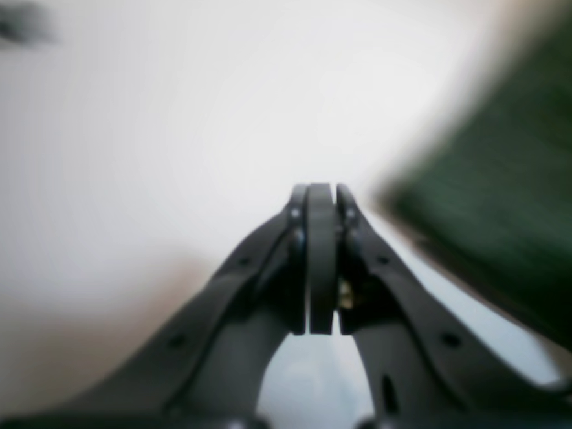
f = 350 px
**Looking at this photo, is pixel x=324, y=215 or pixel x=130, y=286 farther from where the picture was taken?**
pixel x=130, y=286

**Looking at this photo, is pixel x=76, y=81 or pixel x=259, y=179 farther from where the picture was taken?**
pixel x=76, y=81

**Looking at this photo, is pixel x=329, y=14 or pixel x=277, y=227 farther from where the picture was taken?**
pixel x=329, y=14

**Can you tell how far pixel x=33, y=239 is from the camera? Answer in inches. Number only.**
10.4

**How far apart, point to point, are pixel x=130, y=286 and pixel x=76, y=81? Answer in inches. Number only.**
5.9

